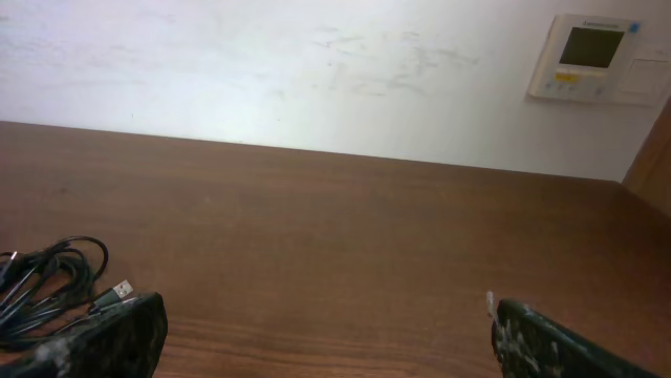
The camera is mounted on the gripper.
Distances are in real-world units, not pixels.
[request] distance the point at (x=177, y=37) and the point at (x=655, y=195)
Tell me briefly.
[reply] About 842 mm.
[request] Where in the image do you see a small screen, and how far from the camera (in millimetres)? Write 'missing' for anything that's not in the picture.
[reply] (x=587, y=57), 542 mm
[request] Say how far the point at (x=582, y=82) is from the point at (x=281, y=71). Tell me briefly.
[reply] ~502 mm
